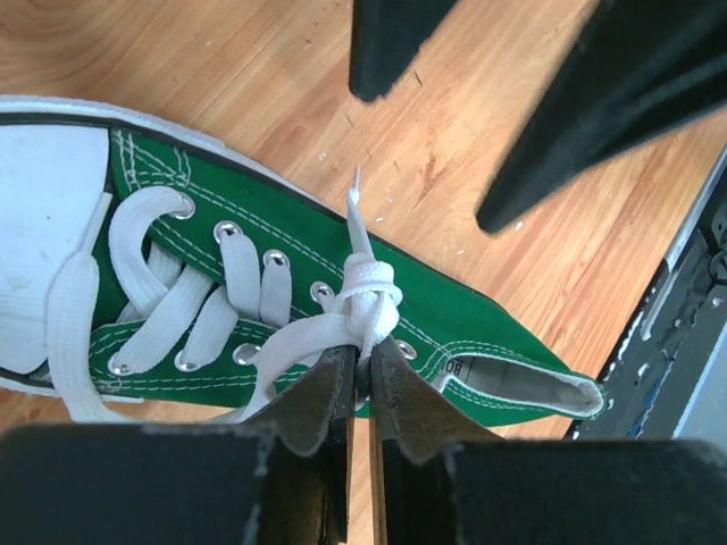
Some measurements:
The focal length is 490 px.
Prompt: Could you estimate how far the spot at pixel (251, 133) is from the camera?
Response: 19.5 cm

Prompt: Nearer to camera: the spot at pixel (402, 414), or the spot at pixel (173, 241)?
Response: the spot at pixel (402, 414)

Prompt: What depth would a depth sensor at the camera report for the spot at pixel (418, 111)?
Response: 23.7 cm

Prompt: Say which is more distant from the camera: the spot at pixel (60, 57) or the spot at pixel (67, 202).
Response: the spot at pixel (60, 57)

